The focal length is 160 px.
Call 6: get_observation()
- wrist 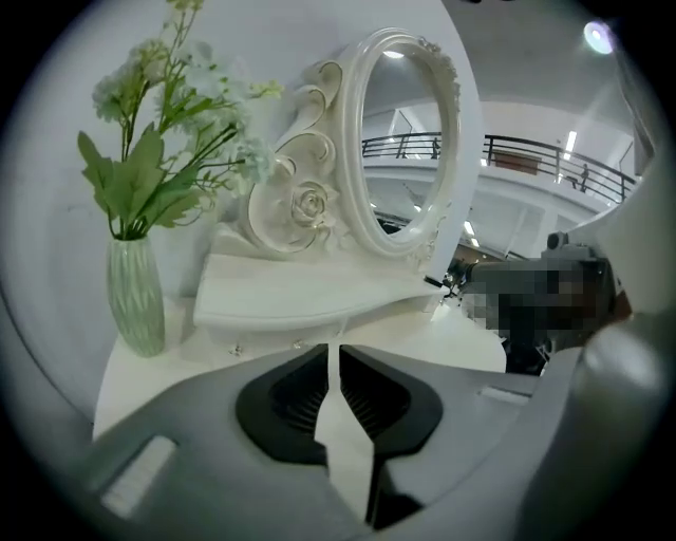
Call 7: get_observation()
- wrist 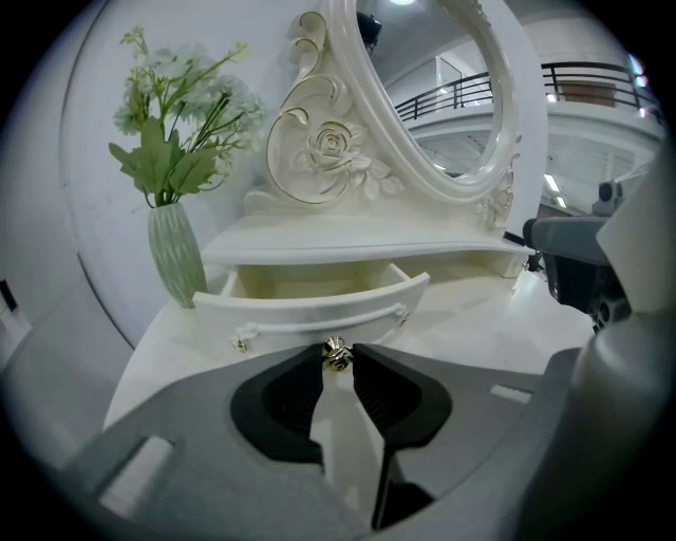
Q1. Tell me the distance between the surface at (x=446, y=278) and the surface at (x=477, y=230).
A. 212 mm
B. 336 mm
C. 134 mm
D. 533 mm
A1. A

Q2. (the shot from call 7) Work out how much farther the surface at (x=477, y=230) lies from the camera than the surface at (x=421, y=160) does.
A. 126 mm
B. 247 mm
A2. A

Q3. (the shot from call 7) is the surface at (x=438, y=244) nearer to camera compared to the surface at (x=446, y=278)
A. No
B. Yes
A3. B

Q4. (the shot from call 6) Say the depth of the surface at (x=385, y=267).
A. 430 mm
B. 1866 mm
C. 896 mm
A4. A

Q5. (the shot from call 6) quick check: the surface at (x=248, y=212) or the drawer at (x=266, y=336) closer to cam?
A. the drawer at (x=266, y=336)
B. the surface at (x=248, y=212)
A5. A

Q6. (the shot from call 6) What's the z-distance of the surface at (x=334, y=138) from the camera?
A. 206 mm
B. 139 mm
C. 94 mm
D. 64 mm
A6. A

